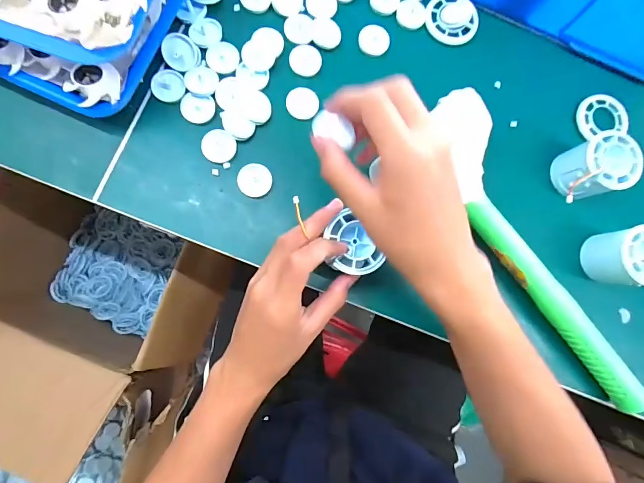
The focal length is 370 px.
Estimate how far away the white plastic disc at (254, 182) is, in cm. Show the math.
Edges: (236, 180), (273, 180)
Physical size ≈ 3.5 cm
Size in pixels = 273 - 236 = 37 px
Depth = focal length * physical size / size in pixels = 370 * 3.5 / 37 = 35.0 cm
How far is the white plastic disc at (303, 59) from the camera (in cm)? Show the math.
Edges: (288, 61), (322, 61)
Physical size ≈ 3.3 cm
Size in pixels = 322 - 288 = 34 px
Depth = focal length * physical size / size in pixels = 370 * 3.3 / 34 = 35.9 cm
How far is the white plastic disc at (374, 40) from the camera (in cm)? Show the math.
Edges: (358, 40), (390, 40)
Physical size ≈ 3.3 cm
Size in pixels = 390 - 358 = 32 px
Depth = focal length * physical size / size in pixels = 370 * 3.3 / 32 = 38.2 cm
